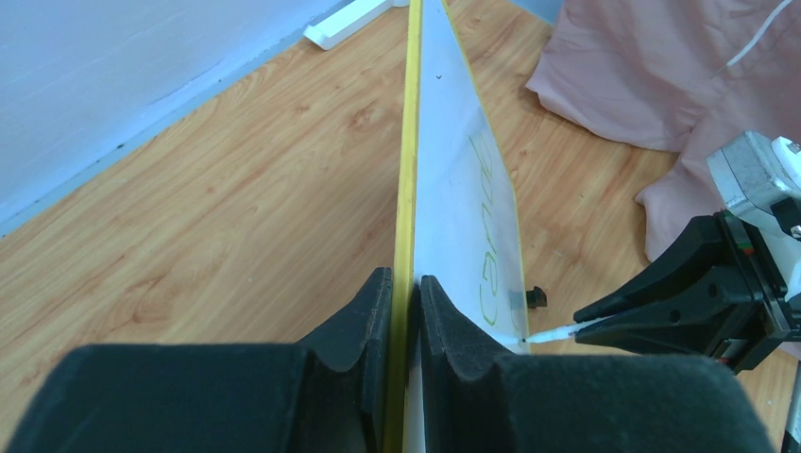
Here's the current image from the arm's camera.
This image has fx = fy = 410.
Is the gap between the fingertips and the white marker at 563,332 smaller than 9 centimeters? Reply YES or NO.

NO

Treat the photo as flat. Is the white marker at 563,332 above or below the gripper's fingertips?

below

